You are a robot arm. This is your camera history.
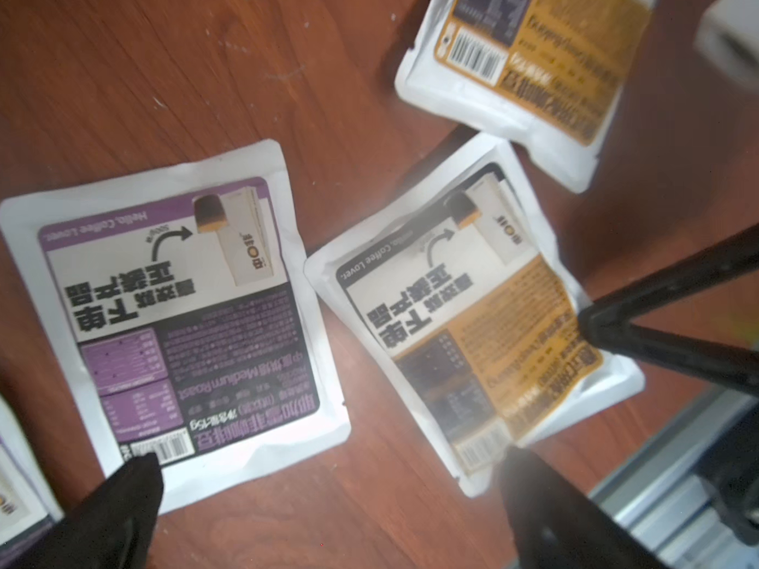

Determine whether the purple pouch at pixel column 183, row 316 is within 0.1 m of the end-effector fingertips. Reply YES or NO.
YES
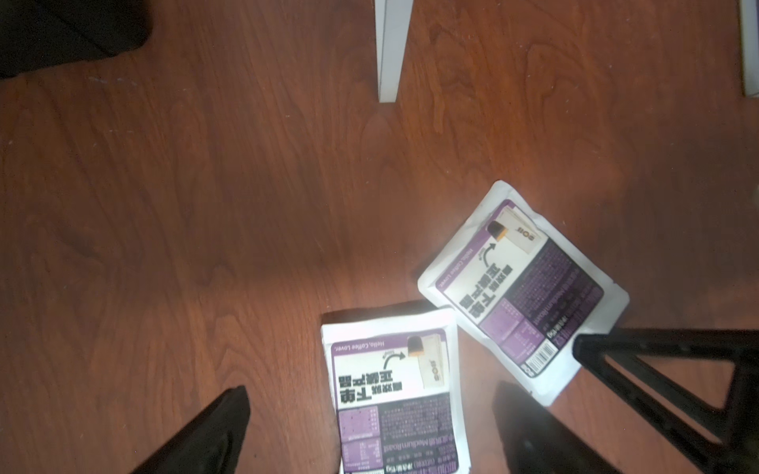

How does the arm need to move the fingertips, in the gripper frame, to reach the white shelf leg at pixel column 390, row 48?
Right 0.008 m, up 0.110 m, forward 0.101 m
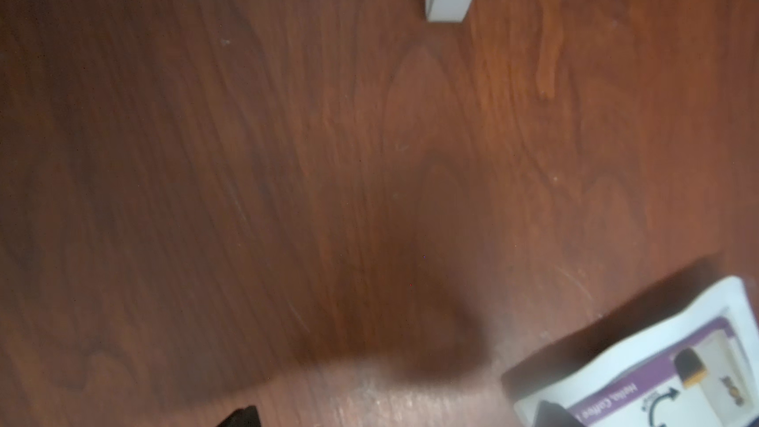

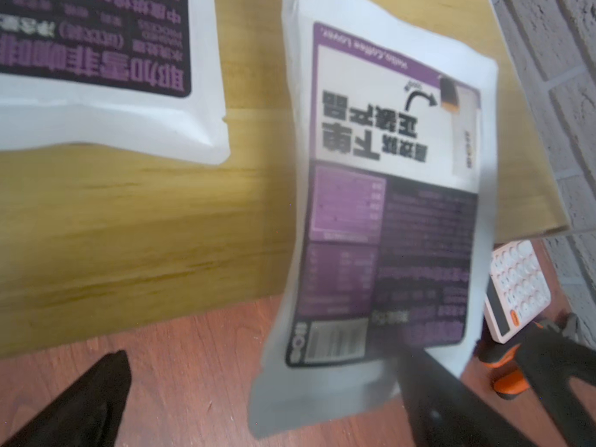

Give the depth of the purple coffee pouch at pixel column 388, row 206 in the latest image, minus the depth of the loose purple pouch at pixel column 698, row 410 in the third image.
-0.024 m
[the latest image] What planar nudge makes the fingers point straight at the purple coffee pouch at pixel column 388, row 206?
Right 0.041 m, up 0.040 m
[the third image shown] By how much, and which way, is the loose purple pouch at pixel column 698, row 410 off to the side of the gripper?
Right 0.123 m
